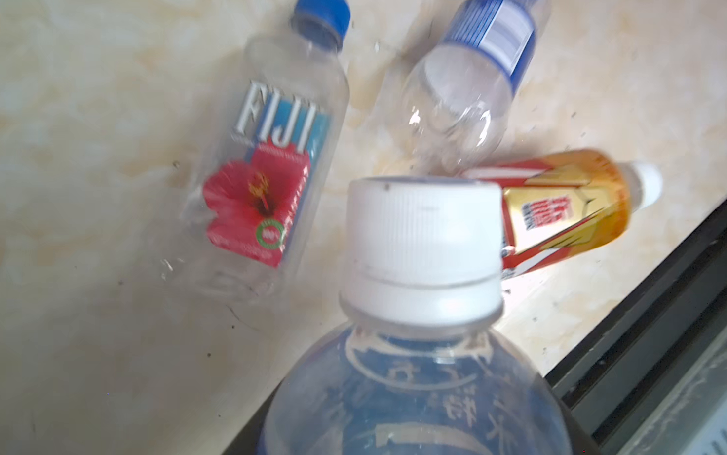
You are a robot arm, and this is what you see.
### Guess how far point (42, 198) is from the lens. Measure in cm.
Roughly 20.1 cm

### closest to cam between point (356, 127) and the Fiji bottle?
The Fiji bottle

### Let me know the depth of point (588, 413). Measure in cm.
Roughly 20.9 cm

